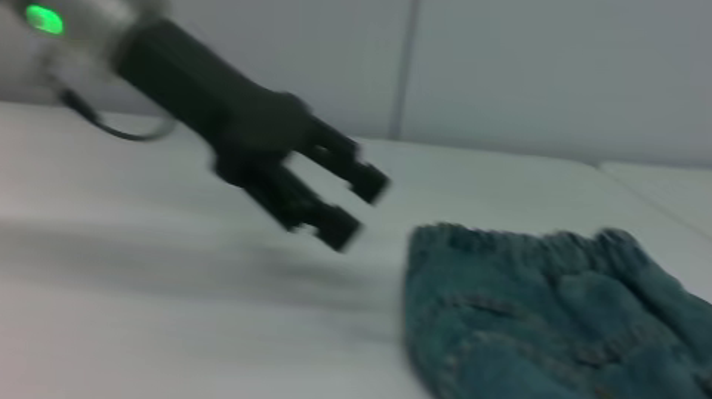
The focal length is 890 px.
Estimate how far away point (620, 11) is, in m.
0.838
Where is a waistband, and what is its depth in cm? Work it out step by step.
Pixel: (524, 247)
Edges: (409, 248), (643, 250)
Size in pixels = sqrt((643 - 409)^2 + (250 - 248)^2) = 234 px
Actual size: about 12.1 cm
Depth = focal length * actual size / size in pixels = 890 * 12.1 / 234 = 46.0 cm
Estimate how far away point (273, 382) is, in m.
0.388
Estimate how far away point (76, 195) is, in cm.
55.8
